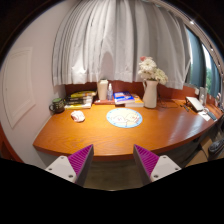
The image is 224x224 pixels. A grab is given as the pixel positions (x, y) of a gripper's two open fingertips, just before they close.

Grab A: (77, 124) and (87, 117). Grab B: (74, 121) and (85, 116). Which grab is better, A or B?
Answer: B

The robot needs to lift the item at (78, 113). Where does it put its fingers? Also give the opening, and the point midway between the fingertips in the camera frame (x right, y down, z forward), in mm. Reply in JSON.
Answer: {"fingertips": [[72, 120], [84, 115]], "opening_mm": 86, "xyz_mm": [-205, 37, 510]}

